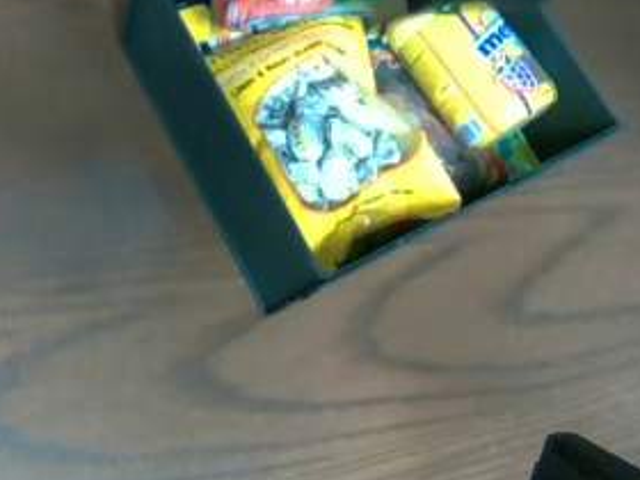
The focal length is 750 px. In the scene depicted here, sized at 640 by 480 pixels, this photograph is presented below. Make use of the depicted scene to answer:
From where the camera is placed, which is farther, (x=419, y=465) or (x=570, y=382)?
(x=570, y=382)

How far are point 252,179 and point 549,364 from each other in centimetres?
21.7

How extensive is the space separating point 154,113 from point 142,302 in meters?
0.11

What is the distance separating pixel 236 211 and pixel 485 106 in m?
0.14

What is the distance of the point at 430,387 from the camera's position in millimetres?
427

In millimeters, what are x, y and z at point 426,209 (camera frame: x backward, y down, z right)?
(-395, -16, 52)

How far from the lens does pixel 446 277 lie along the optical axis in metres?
0.45

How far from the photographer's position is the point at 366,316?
42.4 centimetres

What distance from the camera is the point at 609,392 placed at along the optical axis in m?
0.47

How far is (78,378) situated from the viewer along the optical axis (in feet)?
1.18

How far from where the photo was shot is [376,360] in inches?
16.53

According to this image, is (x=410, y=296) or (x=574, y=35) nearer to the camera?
(x=410, y=296)

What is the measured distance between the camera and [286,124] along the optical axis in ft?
1.21

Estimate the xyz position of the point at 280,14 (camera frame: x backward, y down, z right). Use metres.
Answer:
(-0.403, -0.123, -0.022)

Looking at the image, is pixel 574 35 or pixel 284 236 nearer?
pixel 284 236

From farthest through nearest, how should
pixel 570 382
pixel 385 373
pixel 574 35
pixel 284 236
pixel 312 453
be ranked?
1. pixel 574 35
2. pixel 570 382
3. pixel 385 373
4. pixel 312 453
5. pixel 284 236

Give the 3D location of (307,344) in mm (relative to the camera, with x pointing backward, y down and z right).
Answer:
(-408, 56, -8)

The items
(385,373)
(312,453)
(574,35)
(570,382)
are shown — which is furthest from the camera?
(574,35)

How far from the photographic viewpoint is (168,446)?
1.208 ft

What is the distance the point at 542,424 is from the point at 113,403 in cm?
24.0

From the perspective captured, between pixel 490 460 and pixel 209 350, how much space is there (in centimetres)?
16.5

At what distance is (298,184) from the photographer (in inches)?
14.23

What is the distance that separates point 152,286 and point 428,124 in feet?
0.58
